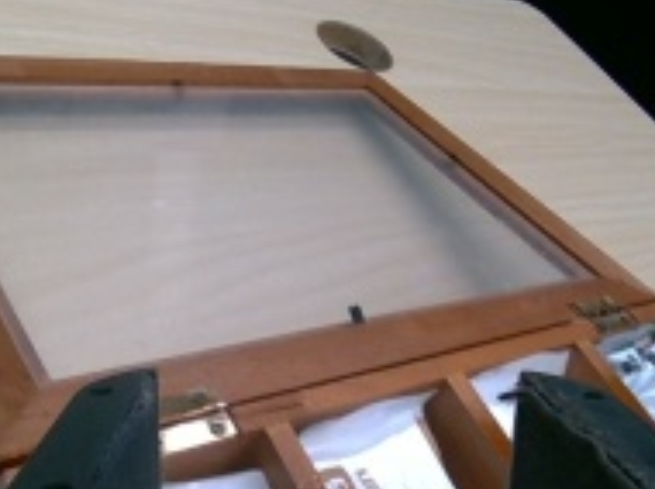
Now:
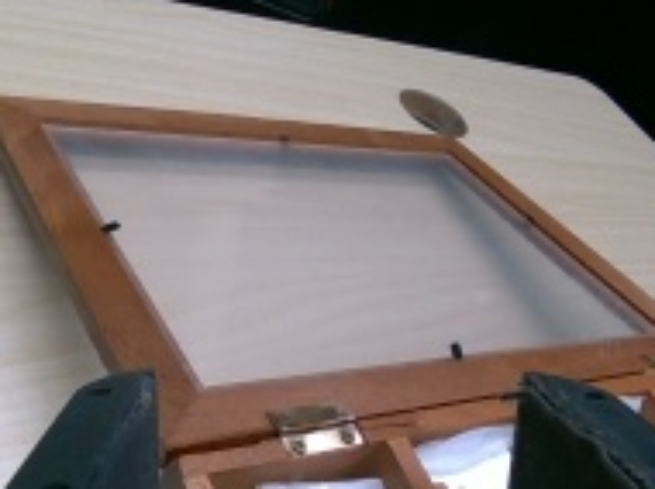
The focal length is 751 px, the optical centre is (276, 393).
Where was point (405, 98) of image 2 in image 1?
[323, 31]
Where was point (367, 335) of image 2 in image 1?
[272, 299]
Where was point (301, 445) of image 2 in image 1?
[160, 444]
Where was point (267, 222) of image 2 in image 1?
[159, 178]
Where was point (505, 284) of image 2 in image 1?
[430, 230]
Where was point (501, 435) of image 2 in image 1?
[407, 407]
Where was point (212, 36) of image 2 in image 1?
out of view
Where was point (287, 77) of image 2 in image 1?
[188, 14]
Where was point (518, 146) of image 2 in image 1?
[448, 77]
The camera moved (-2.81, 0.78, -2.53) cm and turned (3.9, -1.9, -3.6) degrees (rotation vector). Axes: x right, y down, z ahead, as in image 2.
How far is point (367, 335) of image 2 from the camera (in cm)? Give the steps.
In image 1: (272, 299)
Lens distortion: small
Corrected for the turn = (272, 299) rotated by (-3.9, 1.9, 3.6) degrees = (301, 351)
Shift in x = 301 - 367 = -66 px
Pixels from centre = 301 - 276 = 25 px
Depth = (focal length * move right - pixels from centre * move ahead) / shift = (751 * (-2.81) - 25 * (-2.53)) / (-66) = (-2110.31 - (-63.25)) / (-66) = -2047.06 / (-66) = 31.0 cm
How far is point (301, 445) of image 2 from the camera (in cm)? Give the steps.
In image 1: (160, 444)
Lens distortion: small
Corrected for the turn = (160, 444) rotated by (-3.9, 1.9, 3.6) degrees = (180, 489)
Shift in x = 180 - 301 = -121 px
Pixels from centre = 180 - 276 = -96 px
Depth = (focal length * move right - pixels from centre * move ahead) / shift = (751 * (-2.81) - (-96) * (-2.53)) / (-121) = (-2110.31 - 242.88) / (-121) = -2353.19 / (-121) = 19.4 cm
